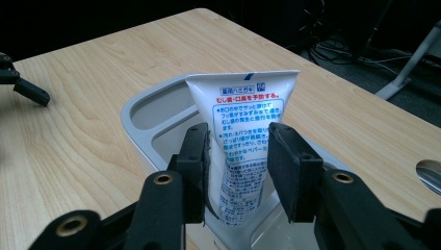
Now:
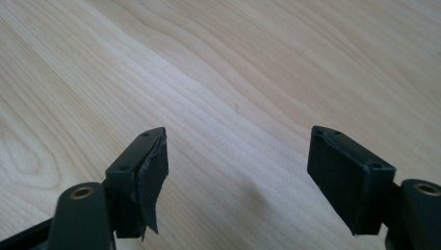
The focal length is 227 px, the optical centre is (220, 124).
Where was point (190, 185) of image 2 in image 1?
out of view
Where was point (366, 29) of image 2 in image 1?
out of view
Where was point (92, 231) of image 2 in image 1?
on the gripper
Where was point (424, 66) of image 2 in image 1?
out of view
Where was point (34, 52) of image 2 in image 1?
out of view
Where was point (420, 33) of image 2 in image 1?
out of view
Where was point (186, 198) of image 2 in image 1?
out of view
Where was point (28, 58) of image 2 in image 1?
out of view
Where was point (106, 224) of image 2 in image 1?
on the gripper
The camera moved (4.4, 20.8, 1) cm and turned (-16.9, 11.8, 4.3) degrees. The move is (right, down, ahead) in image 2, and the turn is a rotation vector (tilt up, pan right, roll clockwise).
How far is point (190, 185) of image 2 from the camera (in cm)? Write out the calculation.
Same point in image 1: out of view, so can't triangulate
Depth by eye ≈ 12.5 cm
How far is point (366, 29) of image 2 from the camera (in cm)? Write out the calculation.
Same point in image 1: out of view, so can't triangulate
Depth by eye ≈ 21.0 cm
